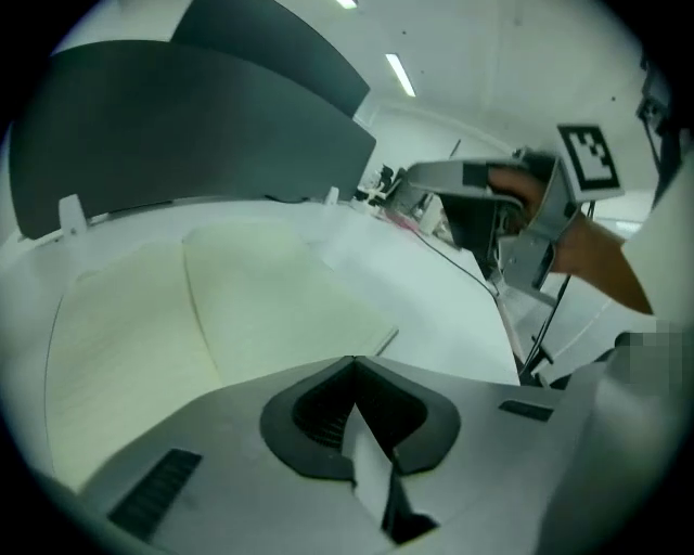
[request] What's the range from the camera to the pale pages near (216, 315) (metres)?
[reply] about 0.103 m
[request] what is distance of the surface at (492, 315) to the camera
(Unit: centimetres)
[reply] about 29.0 cm
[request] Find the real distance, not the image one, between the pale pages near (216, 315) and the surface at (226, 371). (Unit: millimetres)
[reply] about 46 mm
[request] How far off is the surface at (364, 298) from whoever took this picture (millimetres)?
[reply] about 191 mm
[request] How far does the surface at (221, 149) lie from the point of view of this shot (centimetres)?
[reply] about 18.6 cm
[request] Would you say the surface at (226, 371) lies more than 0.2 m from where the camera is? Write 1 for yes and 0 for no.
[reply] 0
